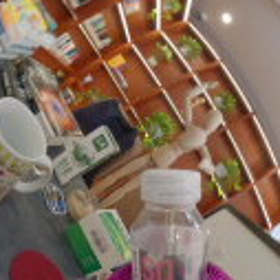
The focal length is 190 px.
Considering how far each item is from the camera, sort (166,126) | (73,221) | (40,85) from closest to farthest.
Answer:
1. (73,221)
2. (40,85)
3. (166,126)

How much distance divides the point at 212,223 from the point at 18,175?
115.5 cm

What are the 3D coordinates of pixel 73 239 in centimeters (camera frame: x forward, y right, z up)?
(25.0, -10.5, -14.1)

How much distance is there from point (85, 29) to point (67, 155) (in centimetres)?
206.2

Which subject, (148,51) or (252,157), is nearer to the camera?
(252,157)

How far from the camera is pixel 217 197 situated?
2.17 meters

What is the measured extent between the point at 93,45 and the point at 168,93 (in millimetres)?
1159

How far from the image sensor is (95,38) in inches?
81.26

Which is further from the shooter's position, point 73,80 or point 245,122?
point 73,80

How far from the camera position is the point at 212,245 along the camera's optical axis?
2.682 ft

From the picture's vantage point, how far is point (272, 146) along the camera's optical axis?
2.15 meters

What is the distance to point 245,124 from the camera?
2.24 metres

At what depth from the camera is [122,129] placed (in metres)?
1.03

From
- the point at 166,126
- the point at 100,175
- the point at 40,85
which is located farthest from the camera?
the point at 166,126

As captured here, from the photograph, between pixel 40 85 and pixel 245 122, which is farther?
pixel 245 122

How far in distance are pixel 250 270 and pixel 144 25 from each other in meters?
2.83

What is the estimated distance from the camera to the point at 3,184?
5.77 inches

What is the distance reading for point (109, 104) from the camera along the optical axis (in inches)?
39.68

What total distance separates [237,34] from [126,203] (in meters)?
2.15

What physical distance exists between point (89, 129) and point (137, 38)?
1848mm

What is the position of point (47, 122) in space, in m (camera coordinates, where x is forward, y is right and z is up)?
(0.330, -0.173, 0.041)

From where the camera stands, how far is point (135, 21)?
2181 millimetres

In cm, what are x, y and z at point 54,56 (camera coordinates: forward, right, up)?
(182.8, -96.9, 97.8)
